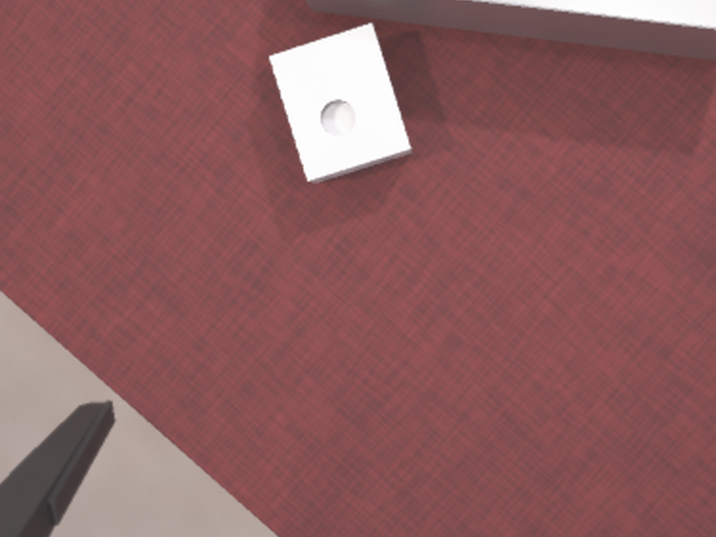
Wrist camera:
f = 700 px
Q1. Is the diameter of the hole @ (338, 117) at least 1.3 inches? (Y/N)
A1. N

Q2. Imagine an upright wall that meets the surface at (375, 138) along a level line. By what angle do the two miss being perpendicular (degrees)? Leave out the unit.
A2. 0

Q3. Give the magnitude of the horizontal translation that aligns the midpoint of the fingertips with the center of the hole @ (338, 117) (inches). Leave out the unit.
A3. 3.2

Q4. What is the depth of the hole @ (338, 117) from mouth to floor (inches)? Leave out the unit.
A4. 0.4

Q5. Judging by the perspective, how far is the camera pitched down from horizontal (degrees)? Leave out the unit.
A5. 82

